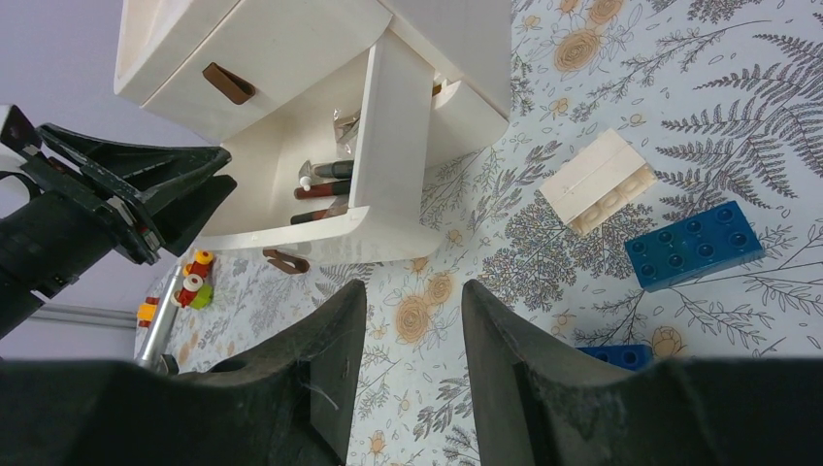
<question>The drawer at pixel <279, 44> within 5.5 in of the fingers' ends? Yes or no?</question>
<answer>No</answer>
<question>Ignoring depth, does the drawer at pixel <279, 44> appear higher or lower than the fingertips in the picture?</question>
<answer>Higher</answer>
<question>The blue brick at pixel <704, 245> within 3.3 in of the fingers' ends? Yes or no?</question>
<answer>No</answer>
